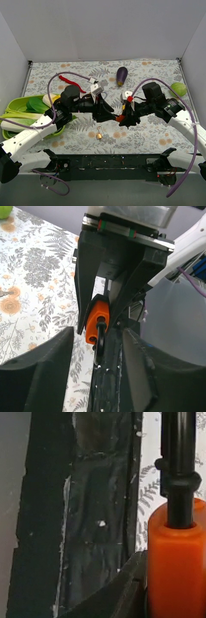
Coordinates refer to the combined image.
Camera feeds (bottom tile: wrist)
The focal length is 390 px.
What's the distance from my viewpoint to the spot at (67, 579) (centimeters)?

40.4 centimetres

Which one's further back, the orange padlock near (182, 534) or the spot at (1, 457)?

the spot at (1, 457)

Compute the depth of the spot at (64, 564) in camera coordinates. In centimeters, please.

40.9 centimetres

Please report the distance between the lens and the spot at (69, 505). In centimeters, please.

42.2 centimetres

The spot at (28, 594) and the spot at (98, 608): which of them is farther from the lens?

the spot at (28, 594)

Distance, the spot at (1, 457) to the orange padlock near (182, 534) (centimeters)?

40.4 centimetres

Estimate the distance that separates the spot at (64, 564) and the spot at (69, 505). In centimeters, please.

6.2 centimetres

